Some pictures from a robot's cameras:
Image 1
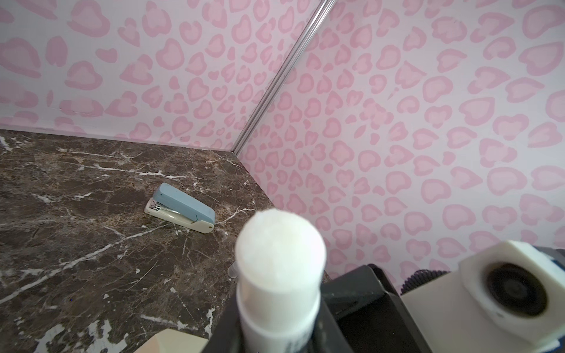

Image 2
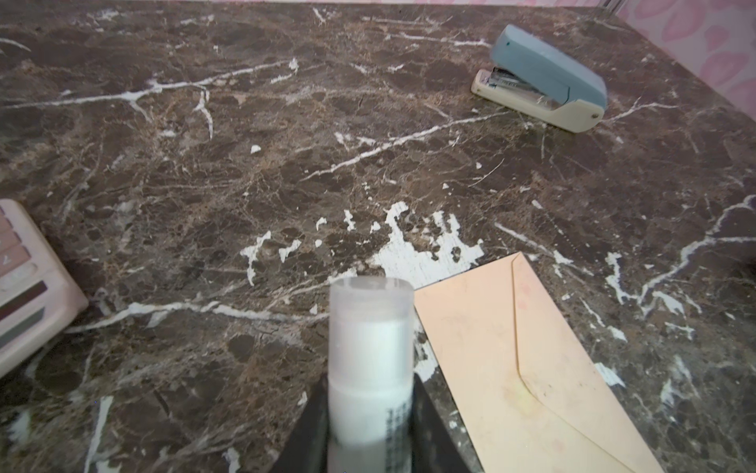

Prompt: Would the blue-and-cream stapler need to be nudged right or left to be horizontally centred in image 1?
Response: Right.

